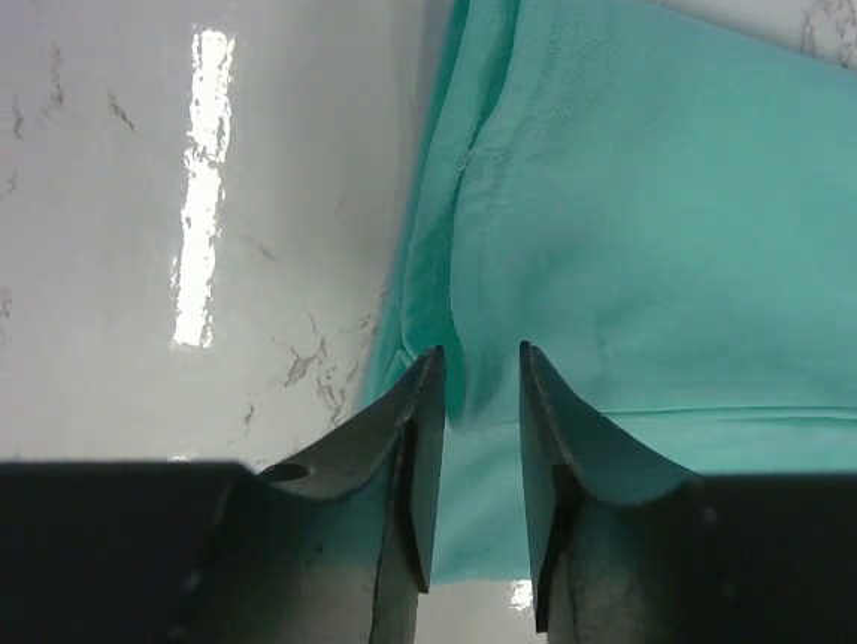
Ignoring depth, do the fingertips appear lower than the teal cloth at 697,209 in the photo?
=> Yes
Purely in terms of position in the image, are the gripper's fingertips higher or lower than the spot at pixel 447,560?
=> Higher
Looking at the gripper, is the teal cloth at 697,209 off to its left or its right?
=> Right
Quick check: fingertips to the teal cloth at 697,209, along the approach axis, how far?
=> About 5.8 centimetres
